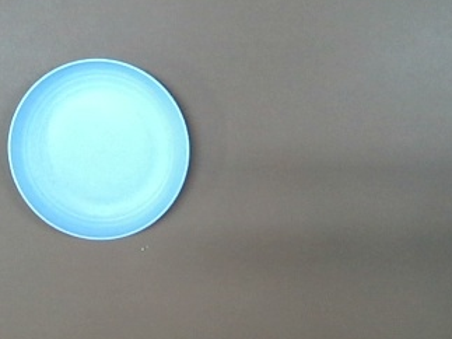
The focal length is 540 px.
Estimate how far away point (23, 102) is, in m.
0.588
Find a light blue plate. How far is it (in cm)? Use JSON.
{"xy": [98, 132], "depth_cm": 61.0}
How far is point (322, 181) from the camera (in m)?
0.626
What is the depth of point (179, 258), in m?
0.642
